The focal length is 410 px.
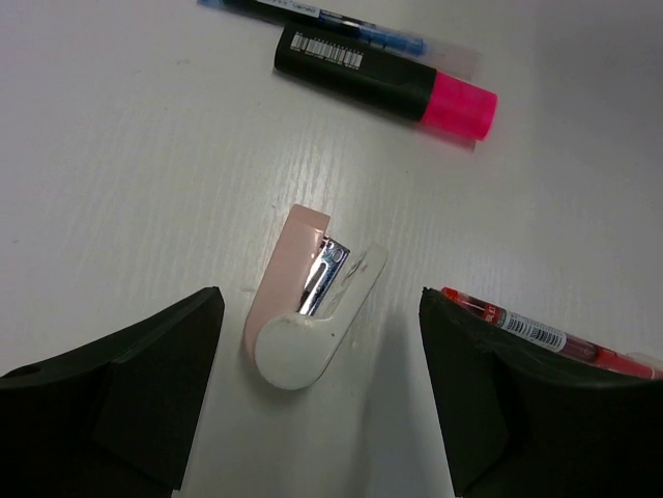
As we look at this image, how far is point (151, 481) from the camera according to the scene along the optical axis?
9.6cm

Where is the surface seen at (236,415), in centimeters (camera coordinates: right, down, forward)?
(-3.7, 6.3, 15.3)

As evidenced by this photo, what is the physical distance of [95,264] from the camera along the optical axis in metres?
0.156

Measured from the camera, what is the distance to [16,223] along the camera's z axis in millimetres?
154

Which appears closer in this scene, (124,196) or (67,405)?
(67,405)

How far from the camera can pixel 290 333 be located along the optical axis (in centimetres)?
14.2

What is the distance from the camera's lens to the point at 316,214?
159mm

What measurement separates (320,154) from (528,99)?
0.389 feet

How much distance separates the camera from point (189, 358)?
4.71 inches

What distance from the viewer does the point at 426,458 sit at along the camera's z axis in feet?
0.532

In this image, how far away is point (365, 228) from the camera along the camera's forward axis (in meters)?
0.180

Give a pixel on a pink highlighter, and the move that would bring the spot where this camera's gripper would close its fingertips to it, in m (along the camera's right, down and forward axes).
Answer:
(383, 83), offset (0.029, -0.094, 0.034)

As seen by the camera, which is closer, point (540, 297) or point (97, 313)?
point (97, 313)

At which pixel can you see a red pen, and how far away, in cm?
(549, 337), 17.6 cm

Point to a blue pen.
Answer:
(311, 12)

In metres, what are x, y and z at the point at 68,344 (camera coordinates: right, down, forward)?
(-0.099, 0.035, 0.149)

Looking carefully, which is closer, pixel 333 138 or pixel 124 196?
pixel 124 196

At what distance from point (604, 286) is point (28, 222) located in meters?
0.254

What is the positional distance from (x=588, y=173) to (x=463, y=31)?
0.100 meters

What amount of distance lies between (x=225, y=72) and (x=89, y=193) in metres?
0.079
